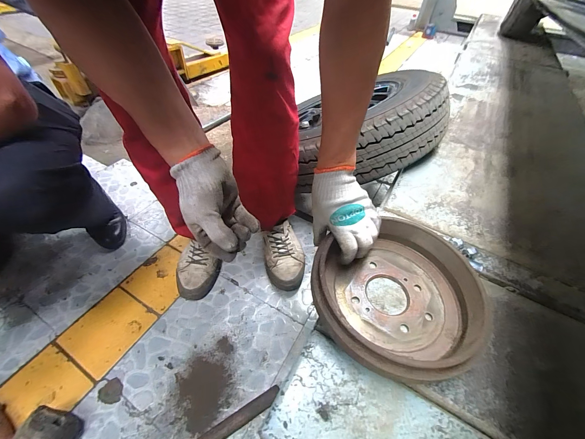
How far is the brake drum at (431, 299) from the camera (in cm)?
39.9
